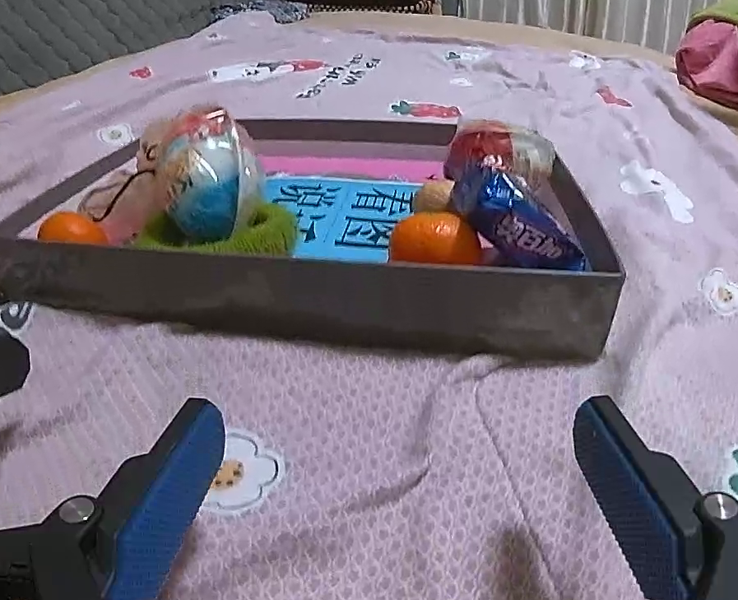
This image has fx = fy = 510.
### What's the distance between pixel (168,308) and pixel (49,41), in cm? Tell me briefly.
The direct distance between pixel (168,308) and pixel (49,41) works out to 92.0 centimetres.

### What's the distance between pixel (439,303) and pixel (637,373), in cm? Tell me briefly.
The direct distance between pixel (439,303) and pixel (637,373) works out to 7.8 centimetres.

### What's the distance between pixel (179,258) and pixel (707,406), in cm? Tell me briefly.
The direct distance between pixel (179,258) and pixel (707,406) works out to 21.2 centimetres.

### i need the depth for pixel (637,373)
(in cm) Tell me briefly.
In camera coordinates, pixel (637,373) has a depth of 16.3 centimetres.

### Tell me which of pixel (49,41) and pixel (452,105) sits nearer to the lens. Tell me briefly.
Between pixel (452,105) and pixel (49,41), the nearer to the camera turns out to be pixel (452,105).

